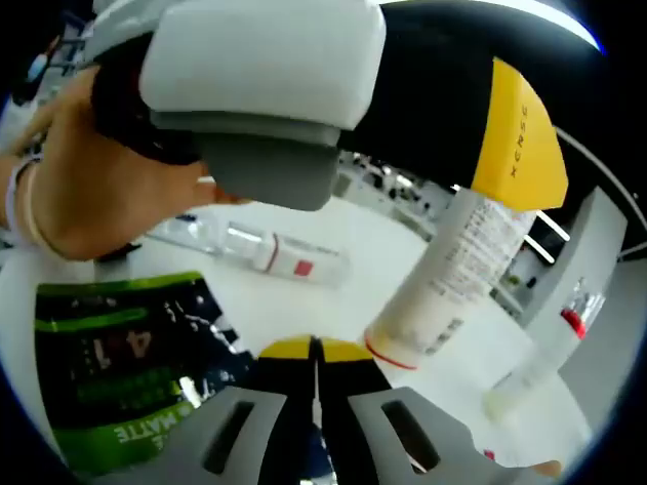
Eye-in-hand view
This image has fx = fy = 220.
### What's the depth to the point at 293,266?
It's 18.2 cm away.

### Judging by depth only, is the point at 356,329 nearer to the viewer than the point at 214,287?
no

### Give me the depth of the red label at pixel 302,268.
Looks like 18.6 cm.

